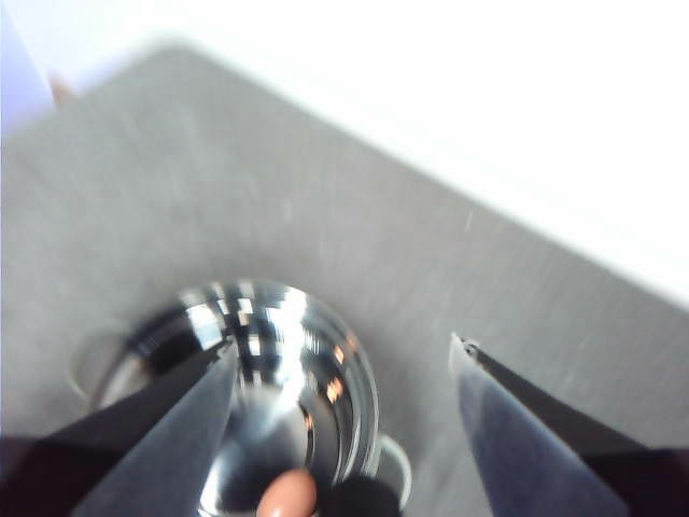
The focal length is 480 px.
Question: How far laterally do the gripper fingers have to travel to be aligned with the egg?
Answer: left by 51 mm

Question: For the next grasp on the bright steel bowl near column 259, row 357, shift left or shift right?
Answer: left

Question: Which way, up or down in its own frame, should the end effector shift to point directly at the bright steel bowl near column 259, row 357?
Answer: down

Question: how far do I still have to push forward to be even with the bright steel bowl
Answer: around 274 mm

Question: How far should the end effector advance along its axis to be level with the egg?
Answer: around 179 mm

